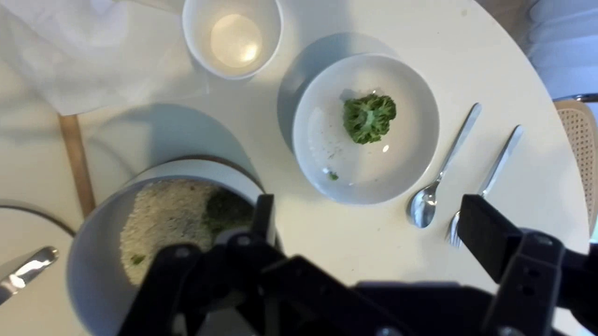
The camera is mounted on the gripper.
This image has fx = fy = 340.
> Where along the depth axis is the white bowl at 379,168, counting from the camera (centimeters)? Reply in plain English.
The z-distance from the camera to the white bowl at 379,168 is 45.1 cm.
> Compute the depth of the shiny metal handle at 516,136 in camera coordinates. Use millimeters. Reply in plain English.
The shiny metal handle at 516,136 appears at a camera distance of 484 mm.
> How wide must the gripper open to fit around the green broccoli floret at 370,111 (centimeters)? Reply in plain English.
To grasp the green broccoli floret at 370,111, the gripper must open about 6.4 cm.
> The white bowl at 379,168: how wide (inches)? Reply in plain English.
The white bowl at 379,168 is roughly 6.9 in across.
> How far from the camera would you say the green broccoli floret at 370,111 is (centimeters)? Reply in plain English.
Seen from the camera, the green broccoli floret at 370,111 lies at a depth of 40.4 cm.
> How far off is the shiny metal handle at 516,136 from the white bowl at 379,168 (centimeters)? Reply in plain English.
In the real scene, the white bowl at 379,168 and the shiny metal handle at 516,136 are separated by 20.8 cm, point to point.
